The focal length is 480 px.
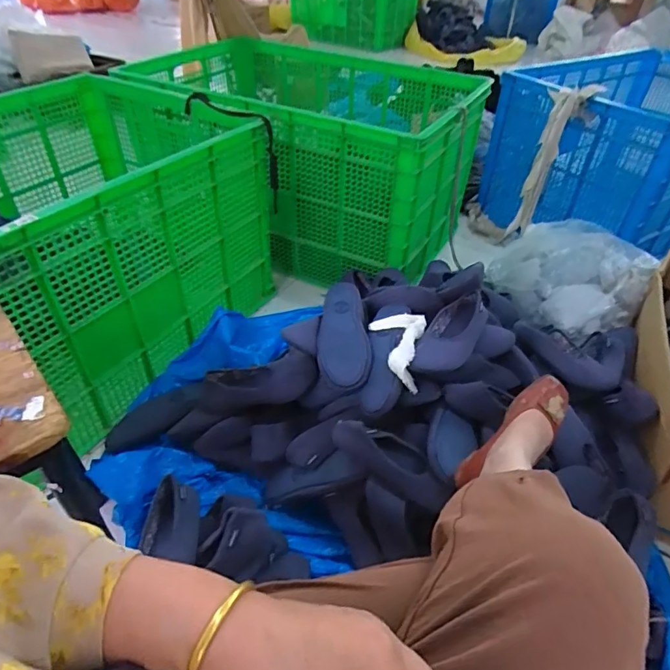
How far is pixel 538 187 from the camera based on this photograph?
5.455ft

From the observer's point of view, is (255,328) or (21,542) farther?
(255,328)

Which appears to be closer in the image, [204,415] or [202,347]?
[204,415]

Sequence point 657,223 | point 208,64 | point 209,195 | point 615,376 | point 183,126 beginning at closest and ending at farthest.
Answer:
point 615,376, point 209,195, point 183,126, point 657,223, point 208,64

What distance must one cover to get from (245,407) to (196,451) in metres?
0.149

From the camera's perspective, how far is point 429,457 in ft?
2.722

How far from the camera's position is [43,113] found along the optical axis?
139.9 cm

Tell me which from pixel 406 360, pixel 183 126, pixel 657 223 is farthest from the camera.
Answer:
pixel 657 223

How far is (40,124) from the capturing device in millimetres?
1414

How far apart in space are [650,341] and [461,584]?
3.527 ft

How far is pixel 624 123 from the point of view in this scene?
1.486 metres

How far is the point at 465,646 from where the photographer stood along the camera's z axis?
305 mm

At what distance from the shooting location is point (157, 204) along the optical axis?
996mm

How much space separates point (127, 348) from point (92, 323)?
0.114m

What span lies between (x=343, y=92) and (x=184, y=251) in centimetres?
139.0

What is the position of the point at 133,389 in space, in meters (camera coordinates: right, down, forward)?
(-0.483, 0.131, 1.155)

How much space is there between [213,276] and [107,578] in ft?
3.527

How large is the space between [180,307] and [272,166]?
0.453 m

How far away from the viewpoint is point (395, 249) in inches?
53.71

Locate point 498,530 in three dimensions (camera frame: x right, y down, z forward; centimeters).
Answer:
(12.9, 15.4, 37.4)

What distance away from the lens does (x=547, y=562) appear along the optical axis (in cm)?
31.7

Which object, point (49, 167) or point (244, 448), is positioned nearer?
point (244, 448)

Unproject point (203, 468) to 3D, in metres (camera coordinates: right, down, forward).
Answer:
(-0.282, 0.288, 1.027)
